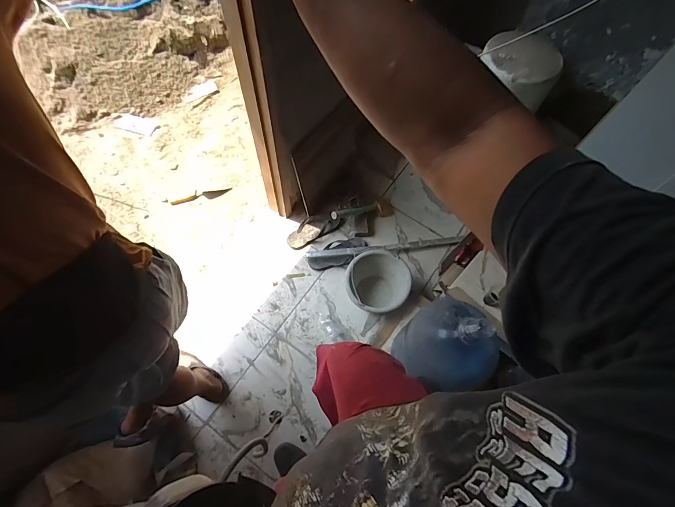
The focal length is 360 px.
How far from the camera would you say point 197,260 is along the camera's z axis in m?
1.691

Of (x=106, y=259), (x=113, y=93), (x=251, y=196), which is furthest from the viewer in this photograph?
(x=113, y=93)

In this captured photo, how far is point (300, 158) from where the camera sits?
1.565m

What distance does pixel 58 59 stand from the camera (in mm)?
2056

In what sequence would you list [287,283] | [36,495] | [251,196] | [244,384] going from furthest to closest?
1. [251,196]
2. [287,283]
3. [244,384]
4. [36,495]

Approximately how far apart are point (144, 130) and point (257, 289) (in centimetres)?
127.1

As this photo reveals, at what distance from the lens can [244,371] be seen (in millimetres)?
1416

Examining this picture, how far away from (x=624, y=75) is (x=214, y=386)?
8.052ft

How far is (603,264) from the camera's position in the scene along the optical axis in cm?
18.5

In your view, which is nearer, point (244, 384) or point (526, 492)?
point (526, 492)

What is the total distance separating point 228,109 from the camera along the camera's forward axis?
7.446 ft

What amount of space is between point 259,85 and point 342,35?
848mm

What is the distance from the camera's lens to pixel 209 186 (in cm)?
194.9

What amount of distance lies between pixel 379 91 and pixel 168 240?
5.555ft

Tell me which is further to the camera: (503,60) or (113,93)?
(113,93)

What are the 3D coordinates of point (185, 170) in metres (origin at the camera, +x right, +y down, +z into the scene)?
(-0.863, -0.472, 2.030)

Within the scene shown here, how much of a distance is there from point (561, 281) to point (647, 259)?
0.042m

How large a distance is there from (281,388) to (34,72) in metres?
2.262

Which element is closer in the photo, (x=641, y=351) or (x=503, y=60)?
(x=641, y=351)

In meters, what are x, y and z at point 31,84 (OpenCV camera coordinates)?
(-1.740, -0.958, 2.036)

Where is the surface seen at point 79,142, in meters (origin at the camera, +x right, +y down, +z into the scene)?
(-1.461, -0.626, 2.030)

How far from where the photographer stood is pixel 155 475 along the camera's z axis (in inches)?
47.57

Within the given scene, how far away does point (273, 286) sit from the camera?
161.3 cm
